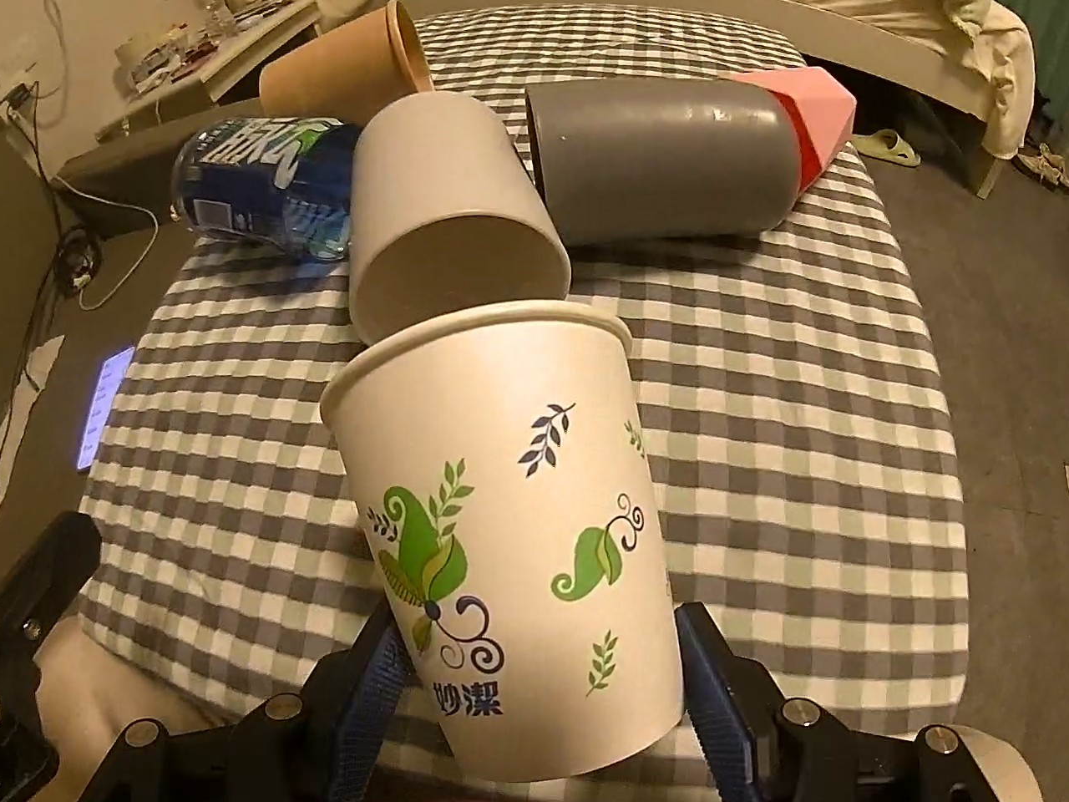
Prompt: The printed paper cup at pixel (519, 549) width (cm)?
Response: Somewhere near 5.4 centimetres.

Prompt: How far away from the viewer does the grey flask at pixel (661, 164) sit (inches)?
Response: About 6.0 inches from the camera.

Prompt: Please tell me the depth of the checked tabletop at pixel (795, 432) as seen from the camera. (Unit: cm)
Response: Close to 16.4 centimetres.

